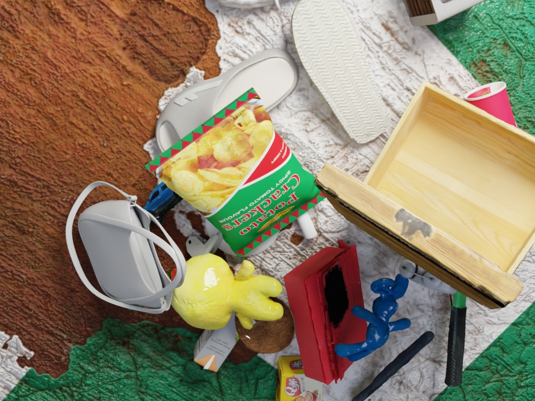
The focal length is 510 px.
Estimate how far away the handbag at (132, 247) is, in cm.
79.8
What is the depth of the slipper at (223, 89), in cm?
81.6
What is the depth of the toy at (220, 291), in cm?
84.9
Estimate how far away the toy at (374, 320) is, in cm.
84.1
